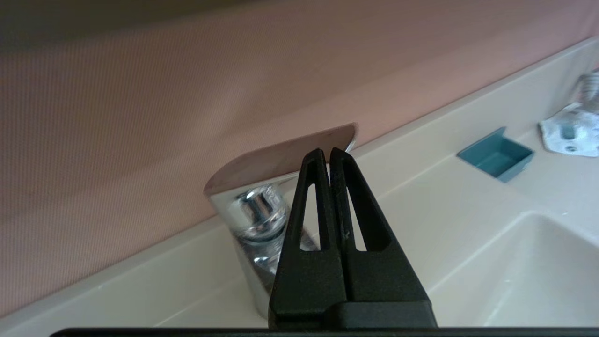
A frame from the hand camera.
Find the depth of pixel (145, 287).
a. 0.490 m b. 0.158 m c. 0.090 m d. 0.278 m
d
What depth would a depth sensor at the camera report for pixel (424, 69)?
a. 0.214 m b. 0.346 m c. 0.132 m
b
I'd like the distance from the camera to pixel (80, 206).
a. 0.026 m b. 0.230 m c. 0.111 m d. 0.054 m
b
From where this photo was taken, how far away is pixel (200, 52)?
a. 0.219 m b. 0.114 m
a
Need the camera-distance difference: pixel (483, 275) minus pixel (132, 133).
a. 0.050 m b. 0.193 m c. 0.098 m
c
Need depth of pixel (179, 312) from the camera.
a. 0.542 m b. 0.310 m
b
